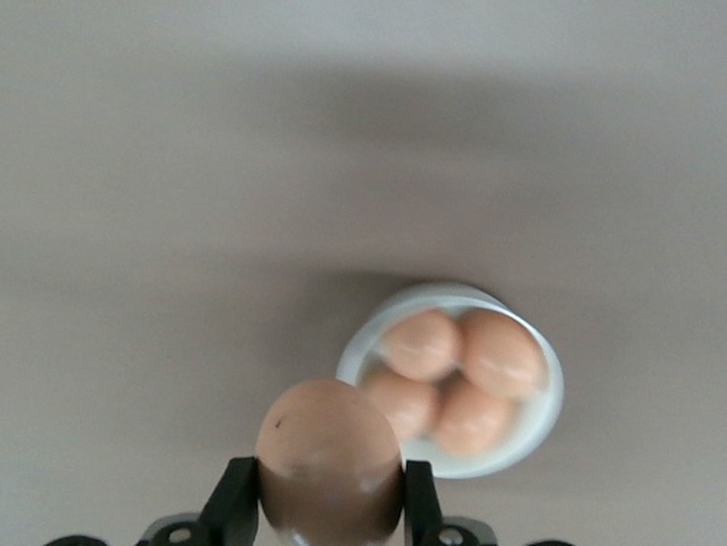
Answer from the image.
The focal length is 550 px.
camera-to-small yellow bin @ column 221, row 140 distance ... Not in the image
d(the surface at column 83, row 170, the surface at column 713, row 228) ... 35.6 centimeters
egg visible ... Y
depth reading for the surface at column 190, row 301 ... 34.2 centimeters
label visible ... N
